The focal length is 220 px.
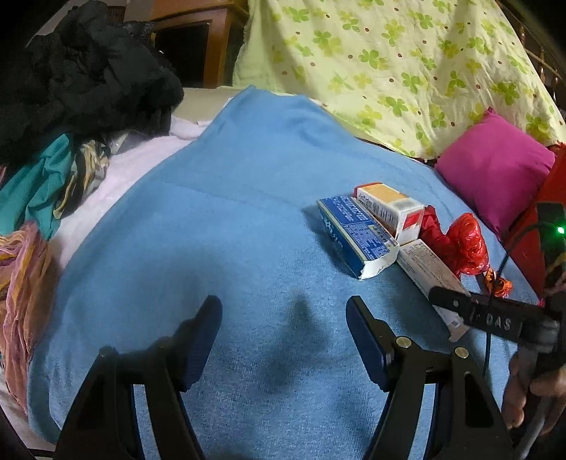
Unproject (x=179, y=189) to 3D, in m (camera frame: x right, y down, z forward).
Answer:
(-0.131, -0.067, 0.248)

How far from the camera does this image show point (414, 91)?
0.624 meters

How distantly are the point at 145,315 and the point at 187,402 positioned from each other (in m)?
0.073

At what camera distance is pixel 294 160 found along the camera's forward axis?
1.177ft

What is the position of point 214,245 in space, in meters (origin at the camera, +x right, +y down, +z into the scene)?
(-0.063, 0.003, 0.195)

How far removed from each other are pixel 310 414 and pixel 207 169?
1.035ft

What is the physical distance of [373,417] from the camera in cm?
10.4

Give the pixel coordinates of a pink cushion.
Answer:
(495, 170)

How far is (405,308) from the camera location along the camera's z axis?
178 millimetres

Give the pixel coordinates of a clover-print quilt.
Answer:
(389, 60)

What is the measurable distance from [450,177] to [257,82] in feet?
2.713

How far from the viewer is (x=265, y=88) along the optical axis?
29.60 inches

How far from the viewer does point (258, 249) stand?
0.660 ft

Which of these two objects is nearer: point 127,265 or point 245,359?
point 245,359

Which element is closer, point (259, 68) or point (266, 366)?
point (266, 366)

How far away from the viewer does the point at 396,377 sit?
58 mm

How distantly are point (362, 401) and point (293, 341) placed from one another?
7.0 cm

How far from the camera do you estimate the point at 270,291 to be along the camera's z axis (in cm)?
17.2
